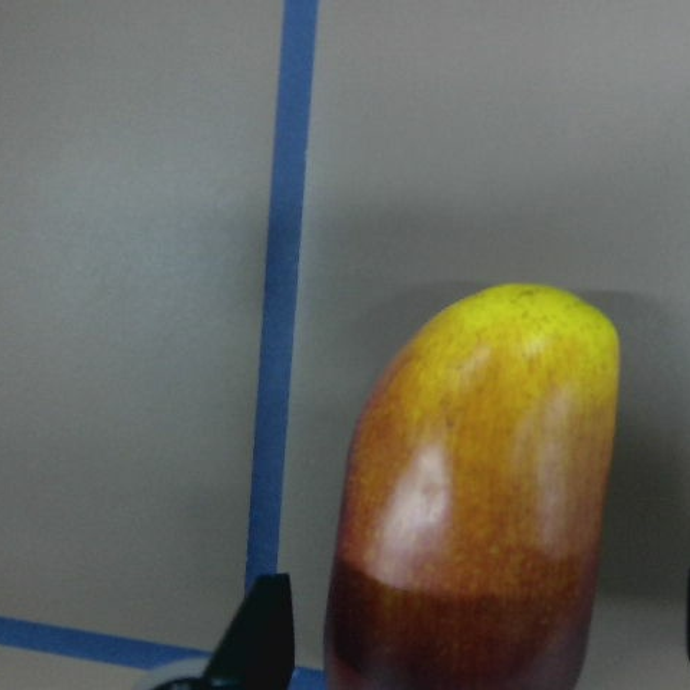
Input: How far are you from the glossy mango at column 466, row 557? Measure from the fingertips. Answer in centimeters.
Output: The straight-line distance between the gripper tips and the glossy mango at column 466, row 557 is 3.0cm.
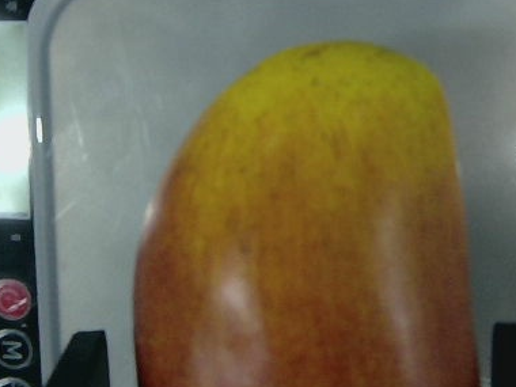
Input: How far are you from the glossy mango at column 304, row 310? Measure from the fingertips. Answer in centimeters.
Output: The straight-line distance between the gripper tips and the glossy mango at column 304, row 310 is 6.0cm.
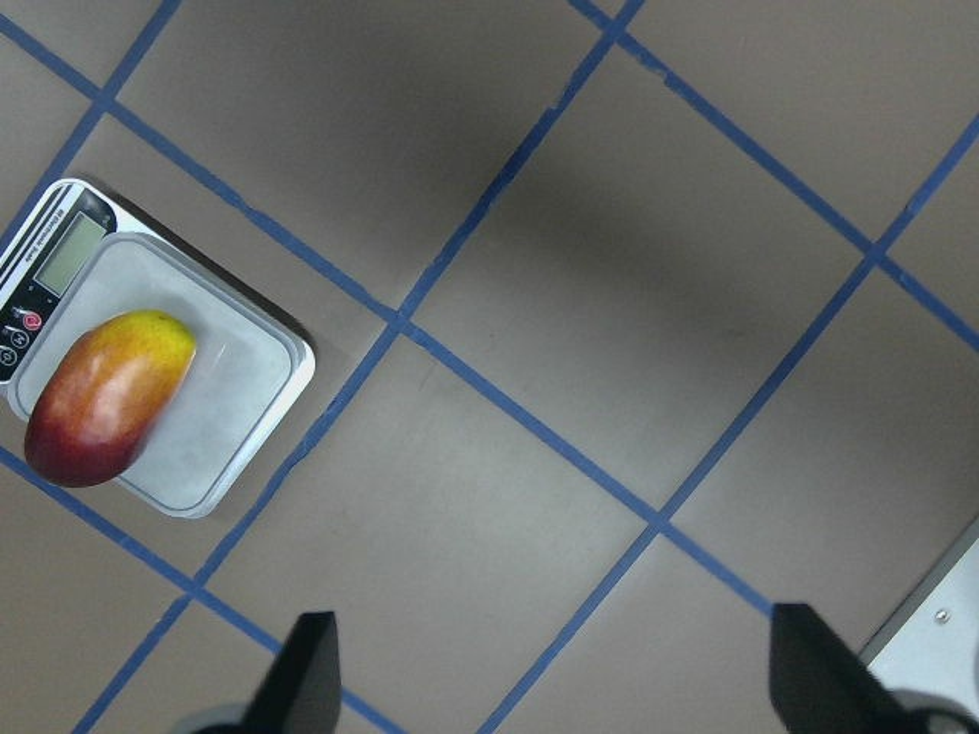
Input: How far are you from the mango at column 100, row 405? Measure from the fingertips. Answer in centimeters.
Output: The straight-line distance between the gripper tips and the mango at column 100, row 405 is 33.2cm.
